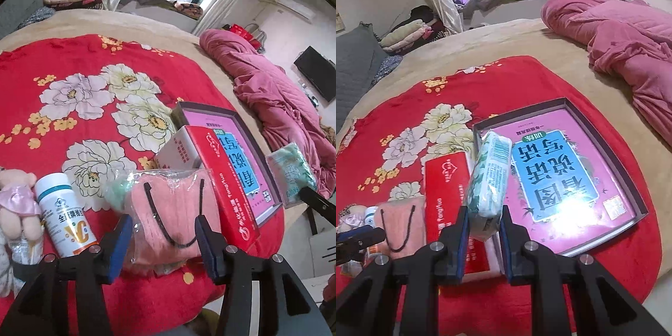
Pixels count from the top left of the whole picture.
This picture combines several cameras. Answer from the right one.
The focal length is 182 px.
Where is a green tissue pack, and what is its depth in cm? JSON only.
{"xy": [490, 182], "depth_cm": 11.6}
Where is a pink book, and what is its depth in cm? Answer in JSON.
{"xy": [560, 182], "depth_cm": 28.0}
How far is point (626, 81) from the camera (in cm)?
36.2
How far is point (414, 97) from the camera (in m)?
0.612
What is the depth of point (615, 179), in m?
0.248
